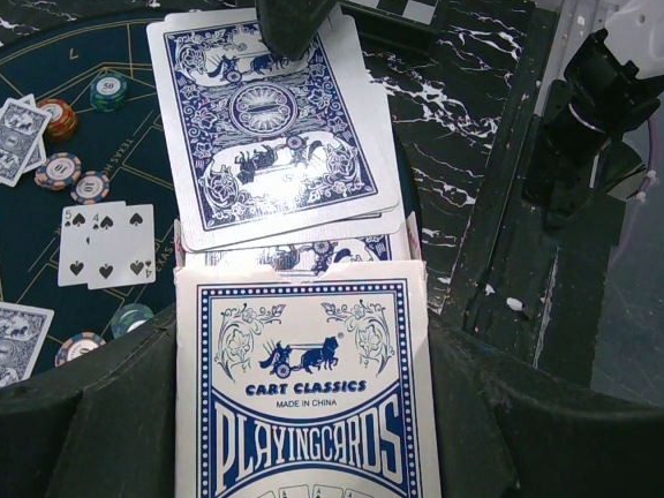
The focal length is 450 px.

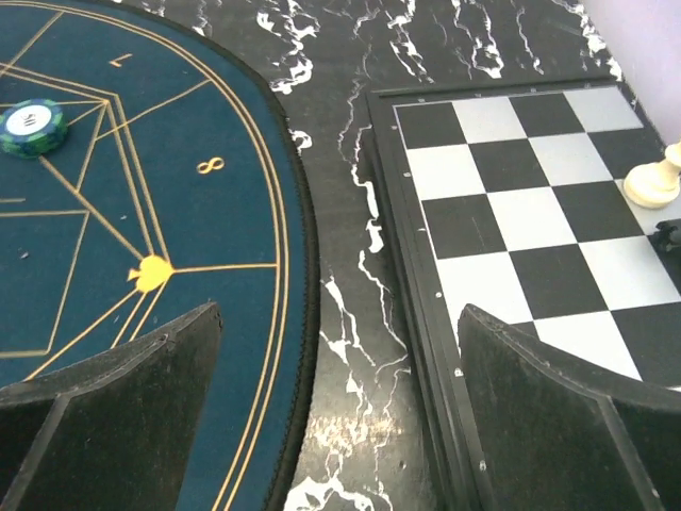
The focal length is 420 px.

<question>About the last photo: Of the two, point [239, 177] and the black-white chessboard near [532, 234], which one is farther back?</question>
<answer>point [239, 177]</answer>
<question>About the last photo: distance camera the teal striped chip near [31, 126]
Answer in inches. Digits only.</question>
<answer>10.4</answer>
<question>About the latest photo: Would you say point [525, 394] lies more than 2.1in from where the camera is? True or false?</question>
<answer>true</answer>
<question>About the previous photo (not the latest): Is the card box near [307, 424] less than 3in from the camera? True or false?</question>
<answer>false</answer>
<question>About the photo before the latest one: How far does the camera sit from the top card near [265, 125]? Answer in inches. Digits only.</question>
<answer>5.5</answer>
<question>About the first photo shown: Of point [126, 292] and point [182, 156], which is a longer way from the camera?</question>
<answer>point [126, 292]</answer>
